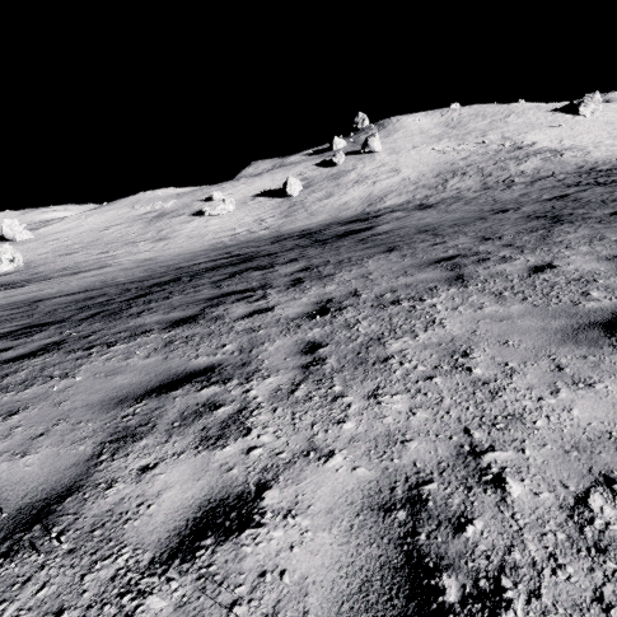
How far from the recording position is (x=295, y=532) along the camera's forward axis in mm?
1949

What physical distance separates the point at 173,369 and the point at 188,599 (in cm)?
270

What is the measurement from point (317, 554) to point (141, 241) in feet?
138

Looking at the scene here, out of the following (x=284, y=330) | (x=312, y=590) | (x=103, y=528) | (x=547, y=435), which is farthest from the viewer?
(x=284, y=330)

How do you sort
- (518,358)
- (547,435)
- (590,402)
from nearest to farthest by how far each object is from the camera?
(547,435) < (590,402) < (518,358)

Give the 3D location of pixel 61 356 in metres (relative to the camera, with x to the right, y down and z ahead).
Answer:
(-3.23, 0.64, 5.07)

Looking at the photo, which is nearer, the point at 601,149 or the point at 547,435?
the point at 547,435

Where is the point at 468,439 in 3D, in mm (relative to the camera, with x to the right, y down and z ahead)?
(978, 815, 2511)

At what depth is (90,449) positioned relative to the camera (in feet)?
9.21

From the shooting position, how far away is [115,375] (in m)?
4.14

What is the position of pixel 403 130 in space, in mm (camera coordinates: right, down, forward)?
(16184, -30434, 74933)

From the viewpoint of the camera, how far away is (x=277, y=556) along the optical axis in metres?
1.82

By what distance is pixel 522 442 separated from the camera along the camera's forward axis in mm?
2438

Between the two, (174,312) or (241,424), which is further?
(174,312)

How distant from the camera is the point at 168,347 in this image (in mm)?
4871

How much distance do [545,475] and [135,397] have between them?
315 cm

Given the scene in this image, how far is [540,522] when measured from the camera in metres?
1.89

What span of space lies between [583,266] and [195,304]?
19.6 ft

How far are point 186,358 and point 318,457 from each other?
2431mm

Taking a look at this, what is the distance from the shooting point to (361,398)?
3.11 m

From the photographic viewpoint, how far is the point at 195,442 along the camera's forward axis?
2784 millimetres

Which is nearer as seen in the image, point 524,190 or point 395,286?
point 395,286

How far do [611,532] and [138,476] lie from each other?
2.52m
